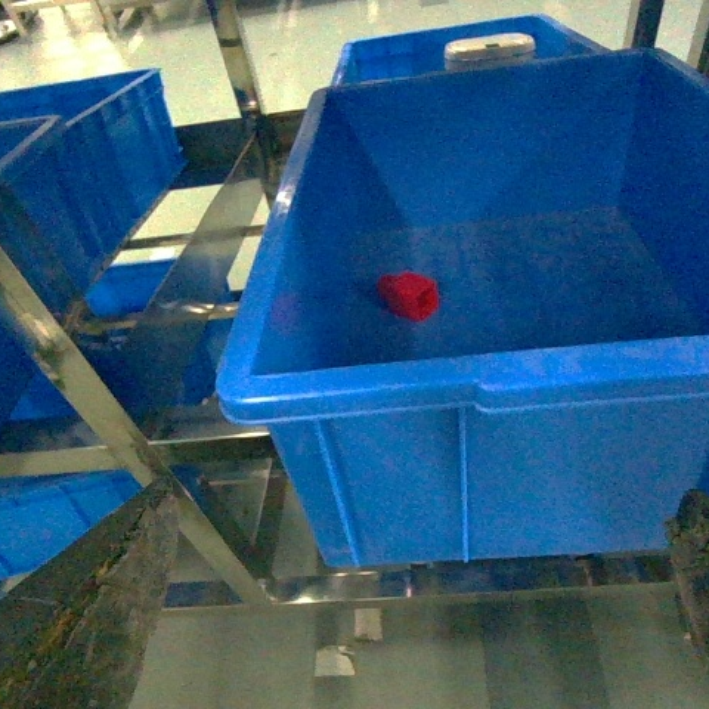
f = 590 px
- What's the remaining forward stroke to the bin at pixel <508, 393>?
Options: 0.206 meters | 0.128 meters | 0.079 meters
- 0.128 meters
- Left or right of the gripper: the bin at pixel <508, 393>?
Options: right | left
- right
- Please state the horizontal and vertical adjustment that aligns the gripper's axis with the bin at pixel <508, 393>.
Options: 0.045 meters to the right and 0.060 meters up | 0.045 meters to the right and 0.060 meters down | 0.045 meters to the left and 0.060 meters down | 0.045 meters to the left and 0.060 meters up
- 0.045 meters to the right and 0.060 meters down
